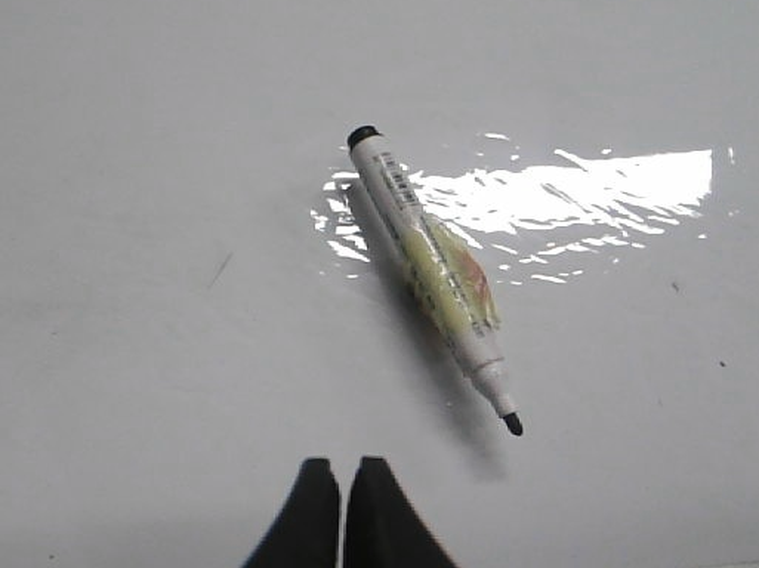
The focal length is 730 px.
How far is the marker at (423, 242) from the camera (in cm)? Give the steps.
True span ~ 11.0 cm
Opposite edges: (354, 130), (506, 375)
Apparent span = sqrt((506 - 354)**2 + (375 - 130)**2) = 288 px
Depth = focal length * true span / apparent span = 730 * 11.0 / 288 = 27.9 cm
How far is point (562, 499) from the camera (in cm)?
25.7
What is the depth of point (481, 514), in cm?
25.4
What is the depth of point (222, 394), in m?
0.27
